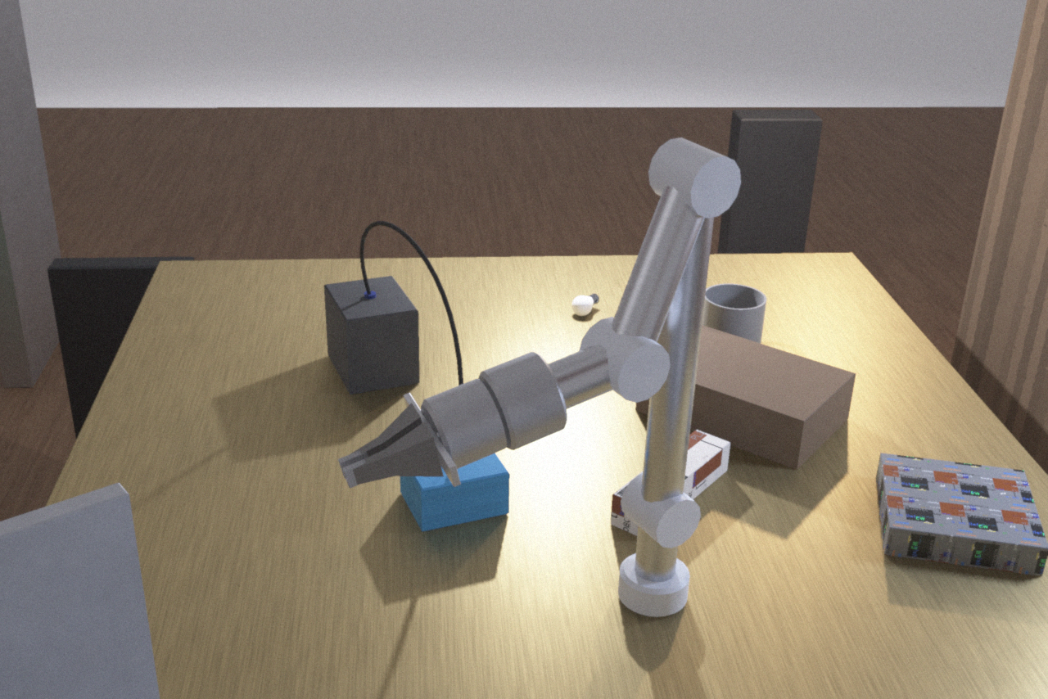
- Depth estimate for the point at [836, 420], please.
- 4.9 feet
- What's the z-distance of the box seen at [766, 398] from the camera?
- 4.8 feet
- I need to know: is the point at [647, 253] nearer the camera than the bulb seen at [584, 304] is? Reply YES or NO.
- YES
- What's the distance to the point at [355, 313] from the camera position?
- 5.0 feet
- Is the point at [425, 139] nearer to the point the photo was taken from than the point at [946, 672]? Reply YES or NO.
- NO
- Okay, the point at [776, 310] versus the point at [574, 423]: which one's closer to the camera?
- the point at [574, 423]
